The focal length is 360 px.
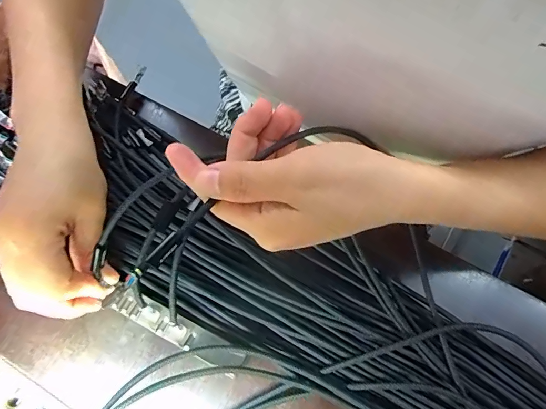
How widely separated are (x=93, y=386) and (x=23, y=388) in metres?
0.05

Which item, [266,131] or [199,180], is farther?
[266,131]

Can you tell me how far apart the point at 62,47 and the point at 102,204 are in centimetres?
11.2

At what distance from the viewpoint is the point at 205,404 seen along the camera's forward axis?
0.25 metres

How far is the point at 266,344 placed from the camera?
0.825 ft

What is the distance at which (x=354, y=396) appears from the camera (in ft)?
0.77

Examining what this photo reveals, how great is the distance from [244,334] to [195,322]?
3.5 cm

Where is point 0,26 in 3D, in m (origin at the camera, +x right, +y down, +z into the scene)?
(-0.480, -0.314, 0.632)

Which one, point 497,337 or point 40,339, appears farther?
point 40,339

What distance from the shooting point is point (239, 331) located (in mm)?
254

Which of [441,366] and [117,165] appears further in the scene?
[117,165]

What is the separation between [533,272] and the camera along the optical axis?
0.65m

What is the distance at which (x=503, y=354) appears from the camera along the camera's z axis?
0.768 ft

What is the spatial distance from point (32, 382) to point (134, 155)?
0.595 ft

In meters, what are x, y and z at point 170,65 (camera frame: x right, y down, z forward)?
(-0.187, -0.254, 0.658)

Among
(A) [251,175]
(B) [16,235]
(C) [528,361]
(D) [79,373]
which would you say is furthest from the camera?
(D) [79,373]

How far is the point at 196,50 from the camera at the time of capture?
0.68m

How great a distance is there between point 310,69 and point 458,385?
218 millimetres

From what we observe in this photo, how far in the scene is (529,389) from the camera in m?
0.23

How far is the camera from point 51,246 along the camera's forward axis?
20.8 cm

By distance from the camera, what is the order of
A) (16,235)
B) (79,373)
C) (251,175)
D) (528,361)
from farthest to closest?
(79,373) → (528,361) → (16,235) → (251,175)

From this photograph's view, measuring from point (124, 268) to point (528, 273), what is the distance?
705 mm

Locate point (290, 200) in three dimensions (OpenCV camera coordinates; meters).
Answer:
(0.008, -0.002, 0.171)
